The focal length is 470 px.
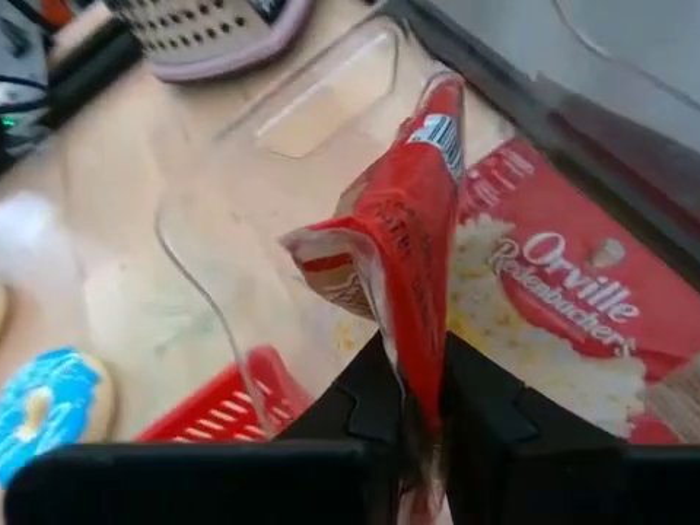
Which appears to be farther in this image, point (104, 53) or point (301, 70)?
point (104, 53)

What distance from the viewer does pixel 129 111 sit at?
1.452ft

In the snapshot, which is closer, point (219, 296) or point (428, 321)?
point (428, 321)

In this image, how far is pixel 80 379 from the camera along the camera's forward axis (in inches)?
11.07

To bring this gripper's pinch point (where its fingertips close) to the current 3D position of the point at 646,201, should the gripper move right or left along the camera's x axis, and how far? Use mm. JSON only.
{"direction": "right", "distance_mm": 116}

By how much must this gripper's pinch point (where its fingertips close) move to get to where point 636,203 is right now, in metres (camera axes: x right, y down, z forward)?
(0.112, -0.045, 0.093)

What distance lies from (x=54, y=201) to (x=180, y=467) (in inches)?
18.70

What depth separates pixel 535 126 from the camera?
0.241 metres

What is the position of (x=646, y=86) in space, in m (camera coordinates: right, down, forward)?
(0.149, -0.088, 0.231)

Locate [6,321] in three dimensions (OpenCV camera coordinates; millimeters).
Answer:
(-276, 47, 384)

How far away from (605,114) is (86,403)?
1.059 ft

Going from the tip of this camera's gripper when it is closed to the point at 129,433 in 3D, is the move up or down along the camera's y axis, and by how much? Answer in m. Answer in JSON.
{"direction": "down", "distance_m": 0.083}

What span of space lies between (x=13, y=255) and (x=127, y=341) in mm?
189

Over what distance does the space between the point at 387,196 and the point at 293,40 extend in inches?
13.58

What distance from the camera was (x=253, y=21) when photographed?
348 mm

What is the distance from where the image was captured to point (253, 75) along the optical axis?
38.4 centimetres

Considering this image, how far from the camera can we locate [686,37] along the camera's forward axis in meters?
0.236

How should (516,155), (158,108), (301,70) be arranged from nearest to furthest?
(516,155)
(301,70)
(158,108)

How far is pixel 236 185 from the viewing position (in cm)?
33.6

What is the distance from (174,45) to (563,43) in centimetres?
28.7

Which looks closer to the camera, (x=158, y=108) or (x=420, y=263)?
(x=420, y=263)

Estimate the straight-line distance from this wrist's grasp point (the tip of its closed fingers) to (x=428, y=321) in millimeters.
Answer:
32

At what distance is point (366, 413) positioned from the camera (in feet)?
0.215

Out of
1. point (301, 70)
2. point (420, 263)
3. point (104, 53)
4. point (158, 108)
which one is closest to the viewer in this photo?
point (420, 263)

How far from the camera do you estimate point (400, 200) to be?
8.2 cm

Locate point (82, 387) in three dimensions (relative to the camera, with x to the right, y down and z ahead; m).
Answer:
(-0.156, 0.073, 0.278)

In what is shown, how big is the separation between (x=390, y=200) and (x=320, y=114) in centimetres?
26.8
